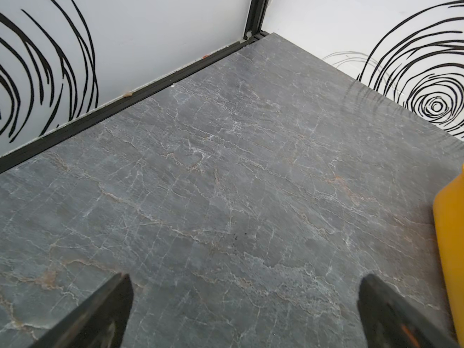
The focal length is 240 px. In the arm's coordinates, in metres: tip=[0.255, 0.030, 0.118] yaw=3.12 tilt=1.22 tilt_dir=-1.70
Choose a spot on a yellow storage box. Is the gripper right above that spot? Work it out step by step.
Yellow storage box: at (459, 226)
Where the gripper would land: (203, 326)
Offset right in the image ≈ 0.252 m
Offset up in the image ≈ 0.080 m
Image right, in the arm's axes = (cos(yaw), sin(yaw)) = (cos(3.12), sin(3.12)) = (-1.000, 0.022)
Image up, in the arm's axes = (-sin(yaw), cos(yaw)) = (-0.022, -1.000)
Move = offset right · image right + offset up · image up = 0.252 · (-1.000, 0.022) + 0.080 · (-0.022, -1.000) = (-0.254, -0.074) m
New position = tip + move = (0.255, 0.030) + (-0.254, -0.074) = (0.001, -0.044) m
Length of the move = √((-0.254)² + (-0.074)²) = 0.265 m
Lined up (within 0.02 m)? 0.265 ≥ 0.02, so no
